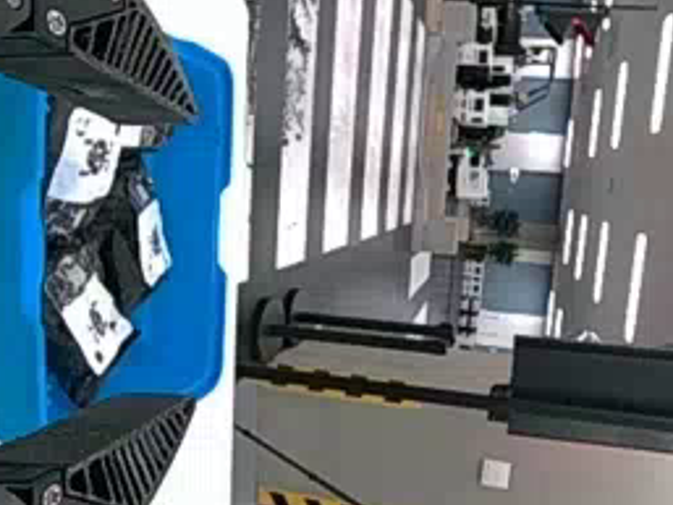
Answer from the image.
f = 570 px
Input: I'd like the distance from the camera to the spot at (559, 176). Report lengths in m. Number only.
Output: 9.91
Input: Can you tell how far the spot at (51, 174) is from the camera? Report lengths in m. Number only.
Output: 0.41
Input: Determine the additional camera distance of the spot at (417, 53) over the spot at (501, 487). Report lengths in m. Number only.
Output: 3.56
Input: Find out if the spot at (459, 291) is farther than 6 meters from the camera
Output: Yes
Input: Is the separation between the spot at (236, 401) and the camera under 1 meter?
Output: No
Input: Does the spot at (658, 228) lie beyond 10 meters of the camera?
Output: No
